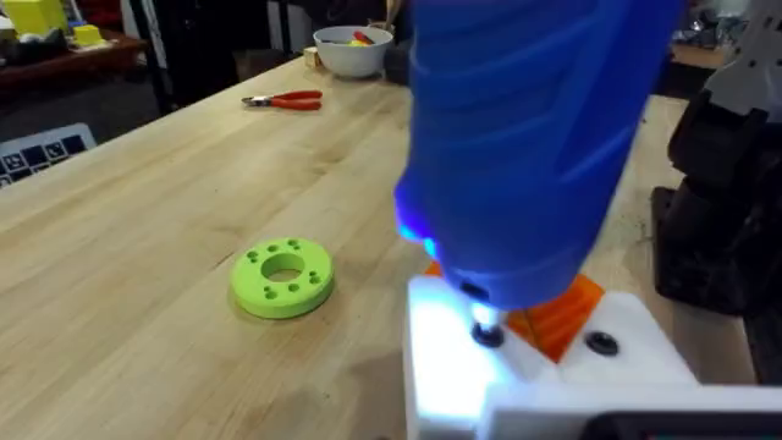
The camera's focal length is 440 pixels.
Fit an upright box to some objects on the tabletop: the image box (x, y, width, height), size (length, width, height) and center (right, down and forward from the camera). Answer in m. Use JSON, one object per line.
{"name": "green ring", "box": [231, 237, 103, 82], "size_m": [0.084, 0.081, 0.022], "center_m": [-0.094, 0.054, 0.393]}

